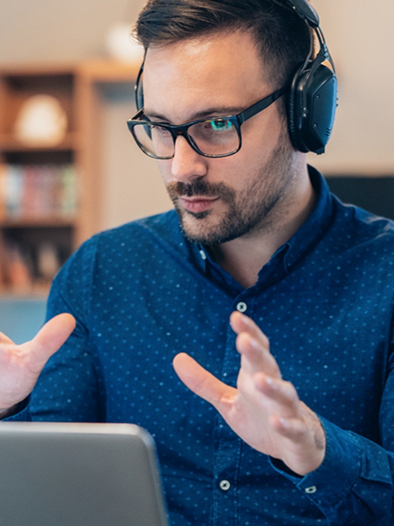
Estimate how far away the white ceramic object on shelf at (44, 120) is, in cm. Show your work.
Edges: (14, 122), (67, 122)
Physical span ≈ 22.2 cm
Span in the image = 67 − 14 = 53 px
Focal length ≈ 880 px
Depth = focal length × physical span / span in the image = 880 × 22.2 / 53 = 368.6 cm
